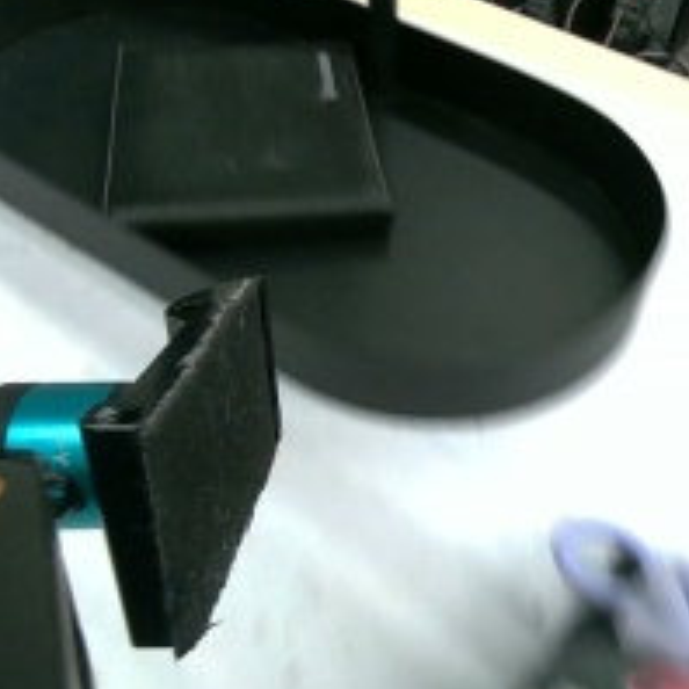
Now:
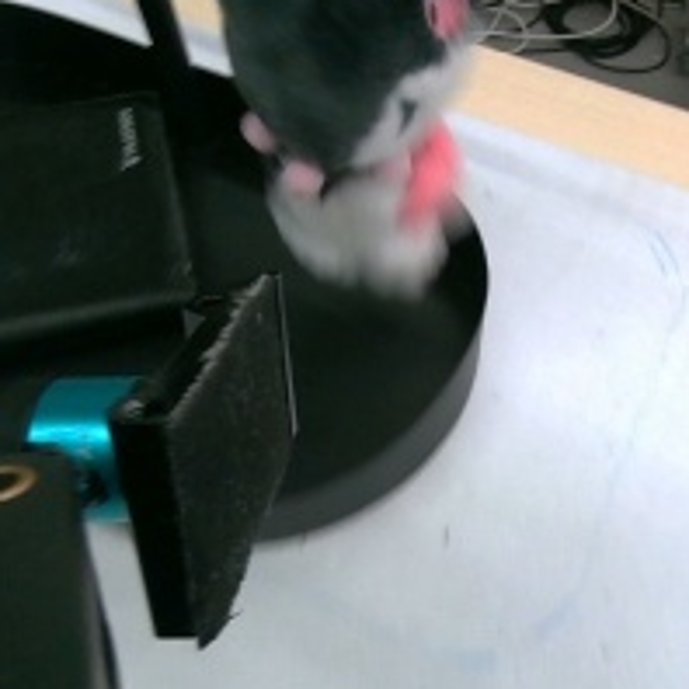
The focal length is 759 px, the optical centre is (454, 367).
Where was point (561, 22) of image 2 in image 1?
hidden
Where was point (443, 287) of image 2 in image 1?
[603, 230]
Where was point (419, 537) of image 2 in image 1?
[588, 434]
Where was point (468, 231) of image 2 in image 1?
[645, 176]
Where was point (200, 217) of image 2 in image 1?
[382, 152]
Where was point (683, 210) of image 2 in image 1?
out of view
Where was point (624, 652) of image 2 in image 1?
out of view
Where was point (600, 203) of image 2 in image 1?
out of view
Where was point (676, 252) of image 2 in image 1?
out of view
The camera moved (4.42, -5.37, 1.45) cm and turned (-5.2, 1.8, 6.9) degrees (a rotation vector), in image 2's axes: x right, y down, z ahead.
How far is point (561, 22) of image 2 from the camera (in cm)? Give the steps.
Same point in image 1: hidden, so can't triangulate
Depth ~ 145.4 cm
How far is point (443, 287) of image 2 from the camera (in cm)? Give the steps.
Same point in image 1: (603, 230)
Lens distortion: small
With the camera's turn undone = (603, 230) rotated by (5.2, -1.8, -6.9) degrees = (559, 143)
Disparity in y = 143 - 287 = -144 px
Pixels from centre = 143 - 367 = -224 px
Depth = (focal length * move down - pixels from centre * move ahead) / disparity = (759 * (-5.37) - (-224) * 1.45) / (-144) = (-4075.83 - (-324.8)) / (-144) = -3751.03 / (-144) = 26.0 cm
